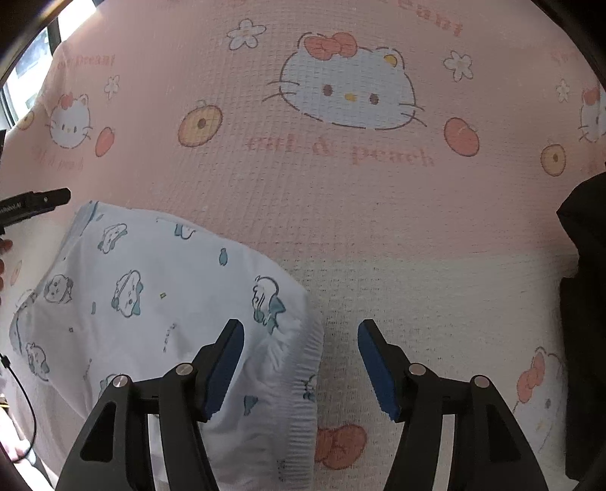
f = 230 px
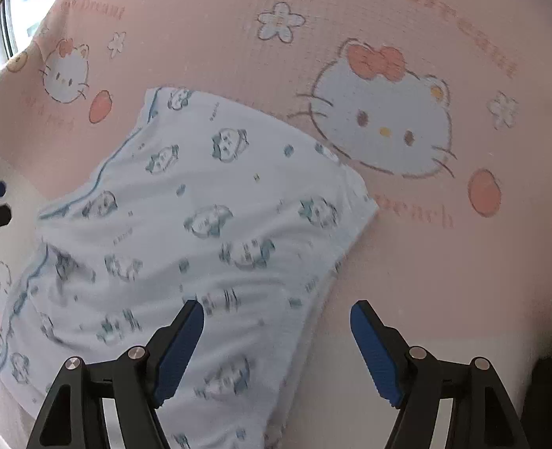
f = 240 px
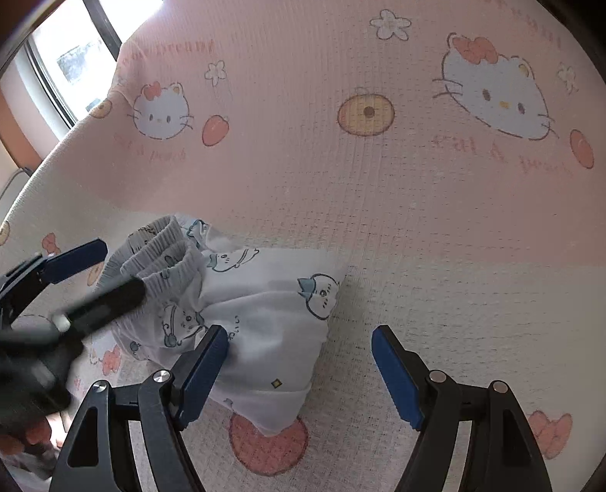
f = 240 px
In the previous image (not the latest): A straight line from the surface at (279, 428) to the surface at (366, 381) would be 8.2 cm long.
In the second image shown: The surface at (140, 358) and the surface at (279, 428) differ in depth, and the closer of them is the surface at (140, 358).
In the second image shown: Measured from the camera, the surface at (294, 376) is 16.2 cm away.
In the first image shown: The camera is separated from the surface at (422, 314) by 17.4 cm.
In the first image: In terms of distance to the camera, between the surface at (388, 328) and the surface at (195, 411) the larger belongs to the surface at (388, 328).
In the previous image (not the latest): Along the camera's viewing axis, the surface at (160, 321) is 16.3 cm out.
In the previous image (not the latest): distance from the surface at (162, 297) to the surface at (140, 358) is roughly 12.1 cm
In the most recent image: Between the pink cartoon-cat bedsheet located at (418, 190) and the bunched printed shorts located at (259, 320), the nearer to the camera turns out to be the bunched printed shorts.
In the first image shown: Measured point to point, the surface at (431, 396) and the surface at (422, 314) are 13.2 cm apart.
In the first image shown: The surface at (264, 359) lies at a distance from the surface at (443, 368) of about 15.0 cm.
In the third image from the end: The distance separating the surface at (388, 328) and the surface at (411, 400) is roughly 11.4 cm.
